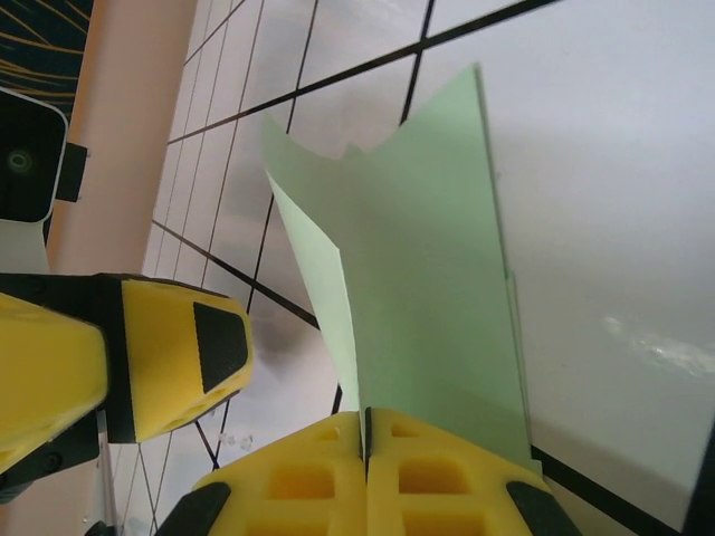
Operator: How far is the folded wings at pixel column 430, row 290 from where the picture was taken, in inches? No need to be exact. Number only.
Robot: 5
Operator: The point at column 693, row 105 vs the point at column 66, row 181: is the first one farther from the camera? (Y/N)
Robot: N
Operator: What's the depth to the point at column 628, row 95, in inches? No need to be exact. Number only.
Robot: 3
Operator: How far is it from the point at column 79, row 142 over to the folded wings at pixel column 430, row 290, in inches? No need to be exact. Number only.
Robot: 24
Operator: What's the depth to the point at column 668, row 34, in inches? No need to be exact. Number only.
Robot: 3
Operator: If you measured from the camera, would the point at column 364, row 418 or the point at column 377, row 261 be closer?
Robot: point at column 364, row 418
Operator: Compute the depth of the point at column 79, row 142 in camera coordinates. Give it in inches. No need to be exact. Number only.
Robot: 22
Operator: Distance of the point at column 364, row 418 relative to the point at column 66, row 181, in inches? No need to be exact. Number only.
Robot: 6
